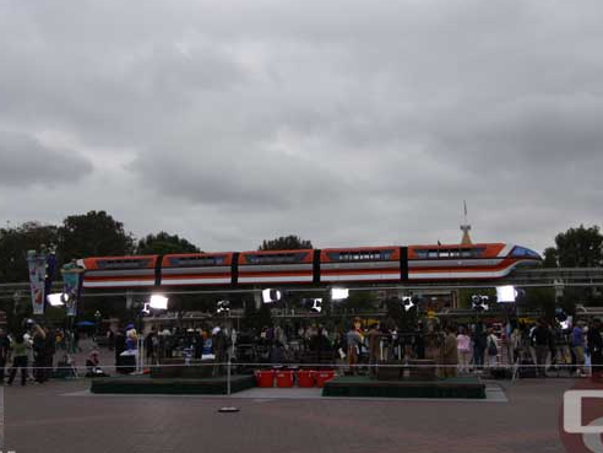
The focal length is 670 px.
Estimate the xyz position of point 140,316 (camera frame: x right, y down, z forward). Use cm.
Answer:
(-564, 314, 2350)

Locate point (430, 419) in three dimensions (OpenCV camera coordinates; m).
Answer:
(2.21, 3.29, 11.46)

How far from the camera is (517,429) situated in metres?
10.3

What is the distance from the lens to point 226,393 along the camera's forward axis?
51.9 feet

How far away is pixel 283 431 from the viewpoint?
10.2 metres

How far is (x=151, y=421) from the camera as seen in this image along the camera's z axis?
1125cm

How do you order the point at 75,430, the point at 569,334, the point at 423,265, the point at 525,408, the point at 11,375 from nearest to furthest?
the point at 75,430
the point at 525,408
the point at 11,375
the point at 569,334
the point at 423,265

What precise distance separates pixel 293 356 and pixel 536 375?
726 centimetres

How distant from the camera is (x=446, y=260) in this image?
3963cm

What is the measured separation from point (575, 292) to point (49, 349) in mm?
51769

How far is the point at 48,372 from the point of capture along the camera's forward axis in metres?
20.3

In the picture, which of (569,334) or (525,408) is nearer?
(525,408)

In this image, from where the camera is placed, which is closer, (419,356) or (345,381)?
(345,381)

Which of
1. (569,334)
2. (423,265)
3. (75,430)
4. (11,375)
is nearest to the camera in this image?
(75,430)

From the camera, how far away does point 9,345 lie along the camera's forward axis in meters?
19.2

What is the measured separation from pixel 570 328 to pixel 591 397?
1068 cm

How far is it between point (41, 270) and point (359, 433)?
19.7 meters

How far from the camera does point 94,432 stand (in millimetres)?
10144

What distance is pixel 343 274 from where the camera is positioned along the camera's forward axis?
1617 inches

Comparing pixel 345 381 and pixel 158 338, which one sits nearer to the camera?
pixel 345 381

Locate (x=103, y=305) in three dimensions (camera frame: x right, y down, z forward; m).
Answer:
(-17.96, 7.12, 60.87)

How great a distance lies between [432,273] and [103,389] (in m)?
26.4

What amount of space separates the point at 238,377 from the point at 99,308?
155 ft
